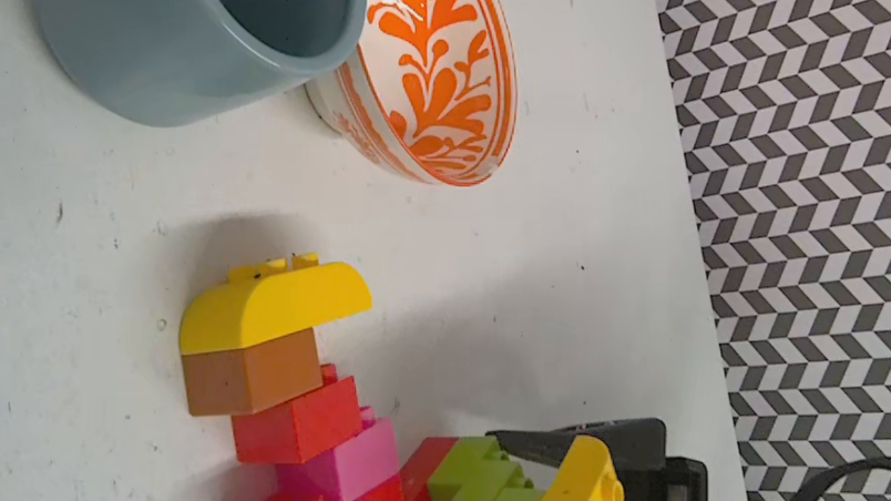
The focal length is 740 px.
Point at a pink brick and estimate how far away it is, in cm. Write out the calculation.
Position in the image: (337, 476)
Edges: (297, 498), (393, 433)
Apparent span = √((393 - 297)² + (498 - 433)²) = 116 px
Real span ≈ 4.1 cm
Depth = focal length × real span / apparent span = 740 × 4.1 / 116 = 26.2 cm
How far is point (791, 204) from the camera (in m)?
0.775
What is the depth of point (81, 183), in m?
0.236
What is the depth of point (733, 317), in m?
0.810
